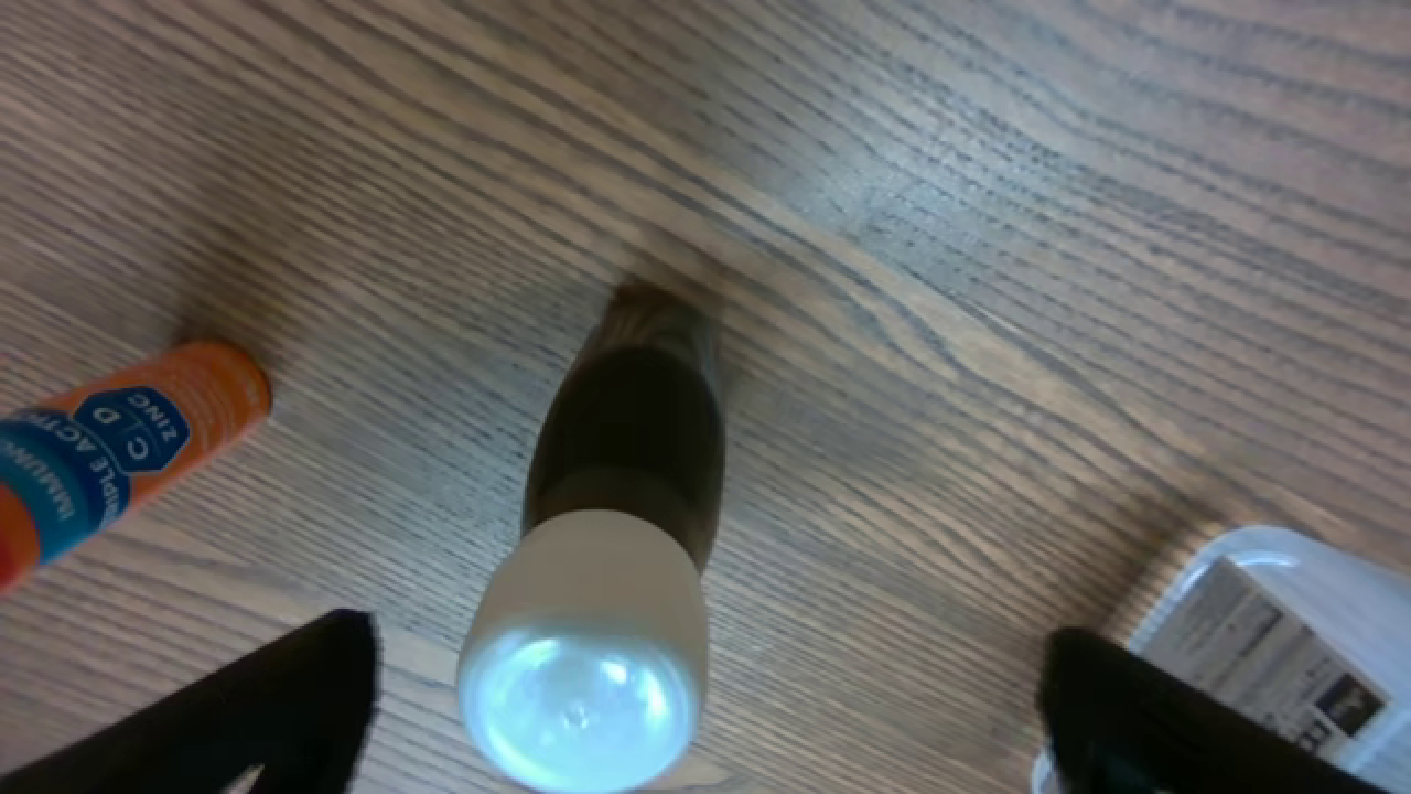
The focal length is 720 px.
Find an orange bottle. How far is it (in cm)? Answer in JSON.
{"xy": [111, 440], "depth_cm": 14.1}
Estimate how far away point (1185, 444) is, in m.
0.19
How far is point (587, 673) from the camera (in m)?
0.08
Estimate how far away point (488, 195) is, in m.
0.17
